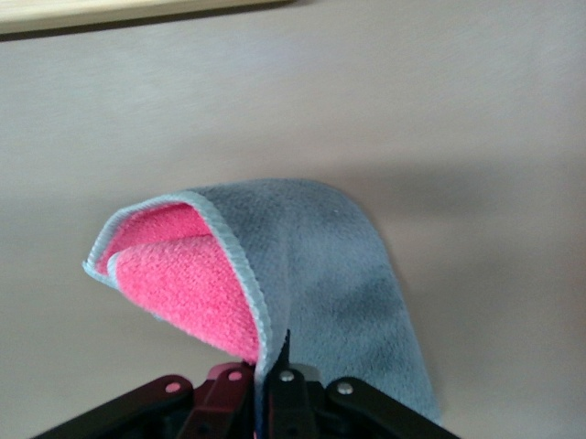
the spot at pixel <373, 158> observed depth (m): 0.182
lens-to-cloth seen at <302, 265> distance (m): 0.159
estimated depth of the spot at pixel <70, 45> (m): 0.171
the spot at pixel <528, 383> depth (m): 0.213
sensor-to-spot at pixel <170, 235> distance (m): 0.155
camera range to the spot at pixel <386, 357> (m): 0.185
